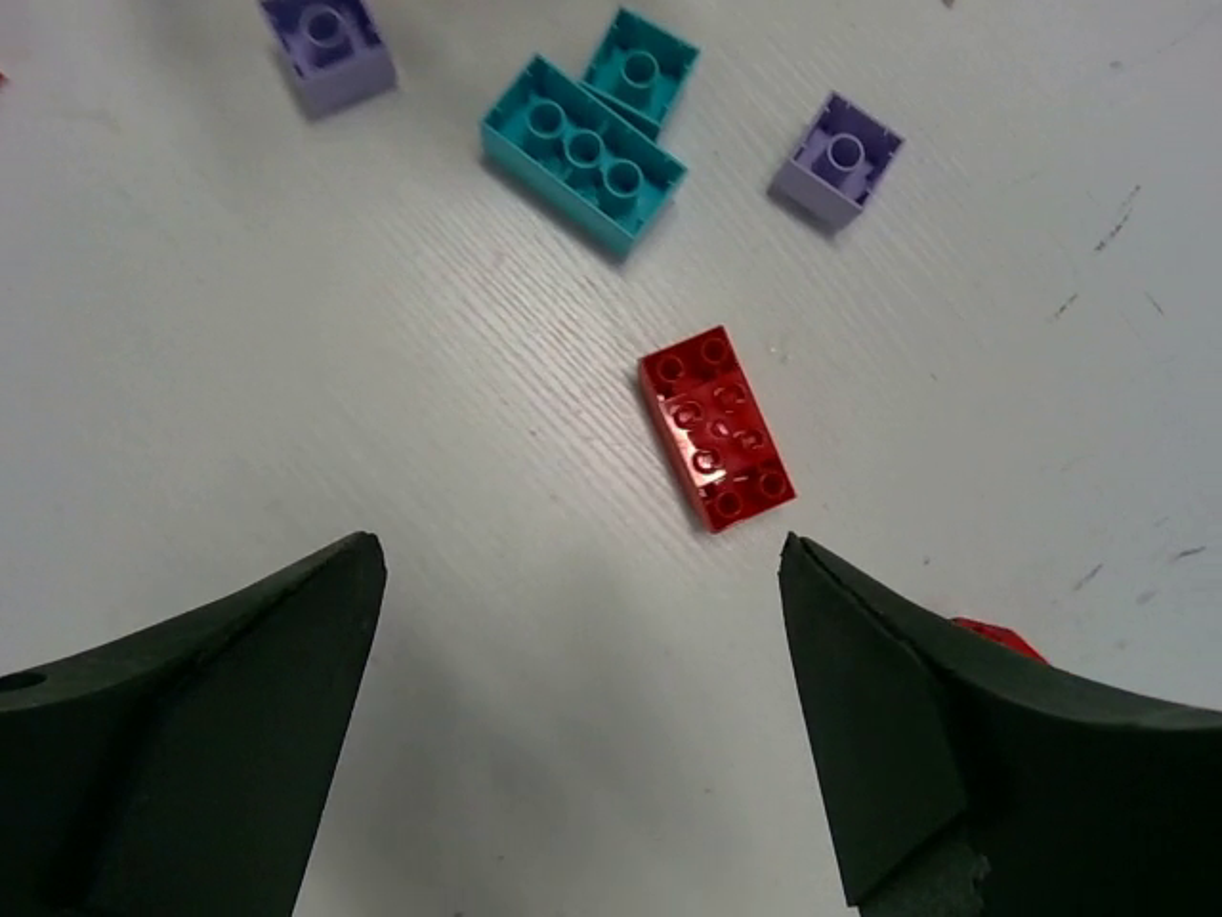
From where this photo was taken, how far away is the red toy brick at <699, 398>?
approx. 250 millimeters
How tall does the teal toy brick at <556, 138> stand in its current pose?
approx. 23 millimeters
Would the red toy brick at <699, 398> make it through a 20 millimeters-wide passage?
no
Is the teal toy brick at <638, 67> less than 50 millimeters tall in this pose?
yes
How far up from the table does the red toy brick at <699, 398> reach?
approx. 22 millimeters
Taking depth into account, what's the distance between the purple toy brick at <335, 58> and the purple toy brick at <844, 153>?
approx. 176 millimeters
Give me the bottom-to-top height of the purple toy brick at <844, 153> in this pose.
approx. 23 millimeters
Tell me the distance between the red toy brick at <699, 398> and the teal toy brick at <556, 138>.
approx. 98 millimeters
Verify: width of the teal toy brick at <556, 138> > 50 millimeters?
no
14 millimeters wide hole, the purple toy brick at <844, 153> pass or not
no
